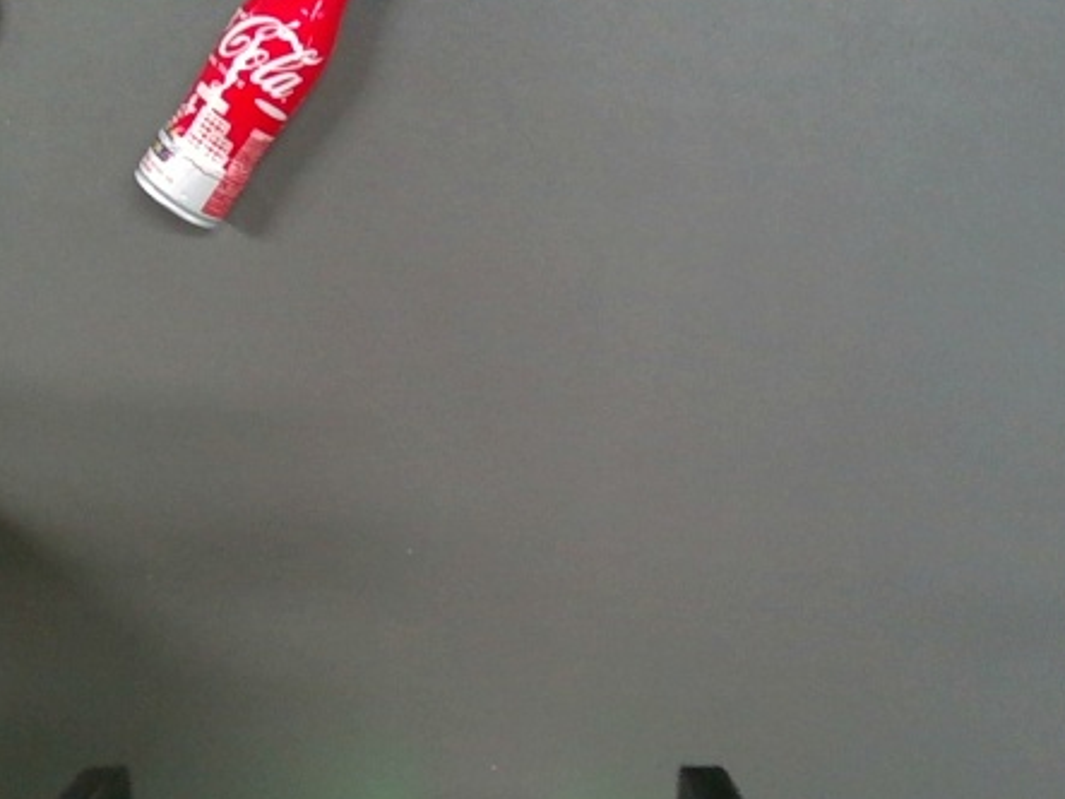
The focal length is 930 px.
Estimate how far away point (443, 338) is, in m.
0.573
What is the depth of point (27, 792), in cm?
69.9
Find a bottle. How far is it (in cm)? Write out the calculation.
Position in the image: (268, 56)
Opposite edges: (226, 27), (311, 86)
Size in pixels = √((311 - 226)² + (86 - 27)²) = 103 px
True size ≈ 5.1 cm
Distance from the camera = focal length · true size / size in pixels = 930 · 5.1 / 103 = 46.0 cm
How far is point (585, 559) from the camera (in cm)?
62.4
